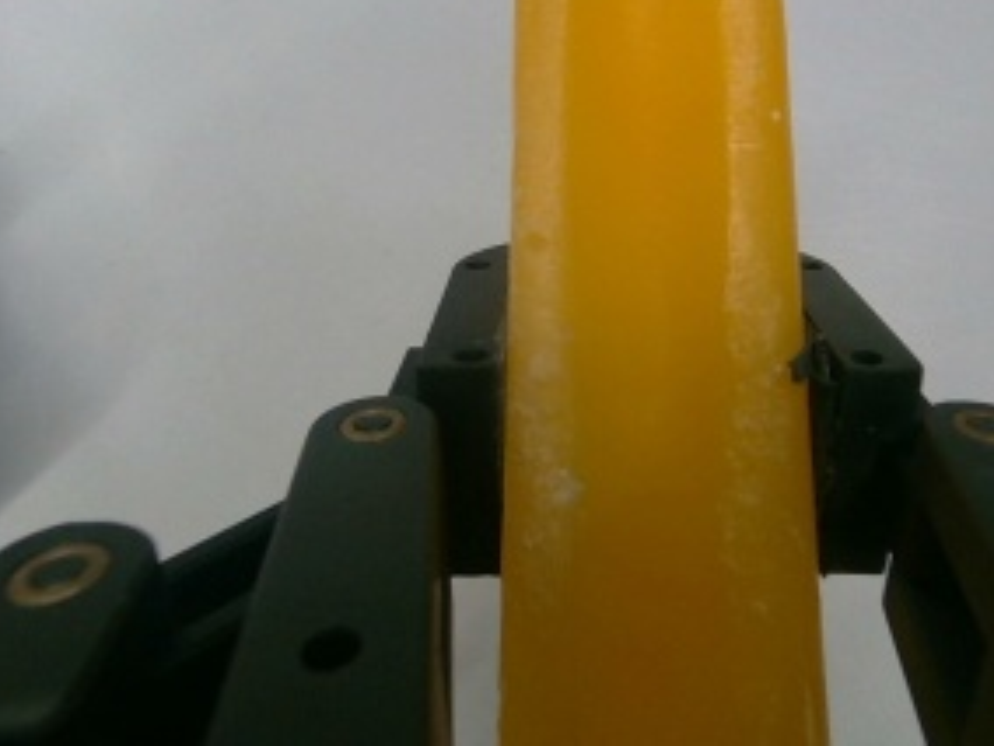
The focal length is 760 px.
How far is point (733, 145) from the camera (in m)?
0.09
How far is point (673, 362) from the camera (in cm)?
8.1
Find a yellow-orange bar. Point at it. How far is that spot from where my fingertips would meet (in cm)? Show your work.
Where the fingertips would meet: pixel (621, 293), depth ≈ 10.8 cm
Yellow-orange bar: pixel (656, 572), depth ≈ 7.6 cm
Forward = object depth - fingertip depth = 7.6 - 10.8 = -3.2 cm
Right of the fingertips ≈ 0.2 cm
Down from the fingertips ≈ 2.9 cm
Distance = √(forward² + right² + down²) = √((-3.2)² + 0.2² + 2.9²) = 4.3 cm
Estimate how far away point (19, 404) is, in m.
0.18
